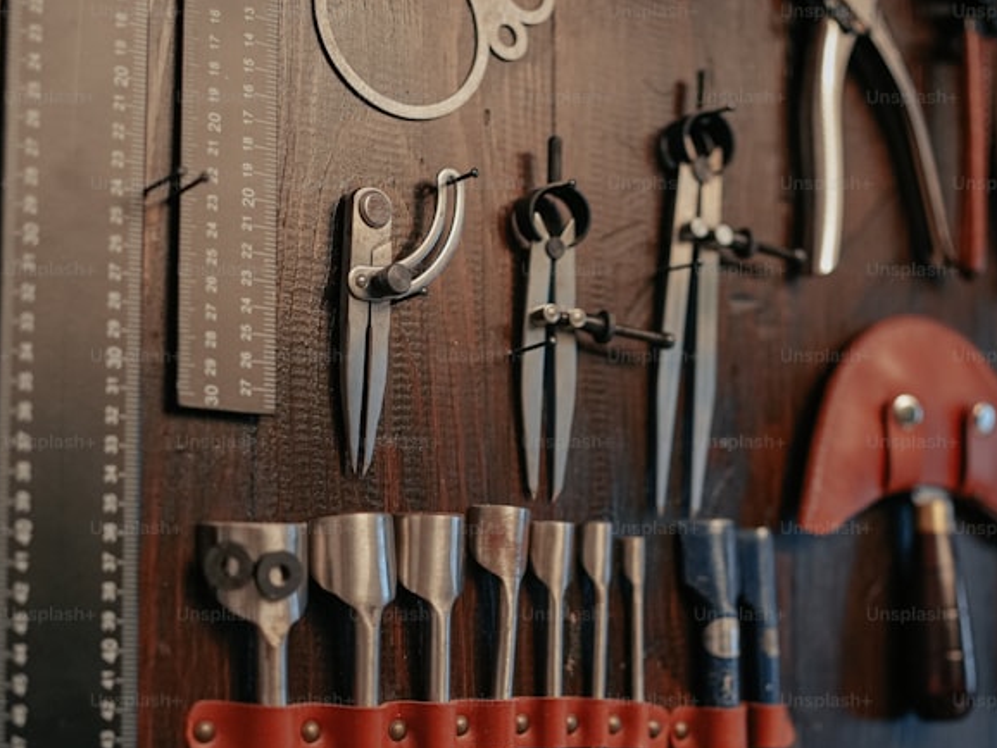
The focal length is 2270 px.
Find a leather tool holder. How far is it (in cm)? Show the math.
Location: (475, 729)
Edges: (185, 735), (790, 724)
Size in the image = sqrt((790 - 185)**2 + (735 - 724)**2) = 605 px
Physical size ~ 19.6 cm
Depth = focal length * physical size / size in the image = 2270 * 19.6 / 605 = 73.5 cm
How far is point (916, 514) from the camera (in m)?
0.86
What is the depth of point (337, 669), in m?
0.73
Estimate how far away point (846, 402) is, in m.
0.84
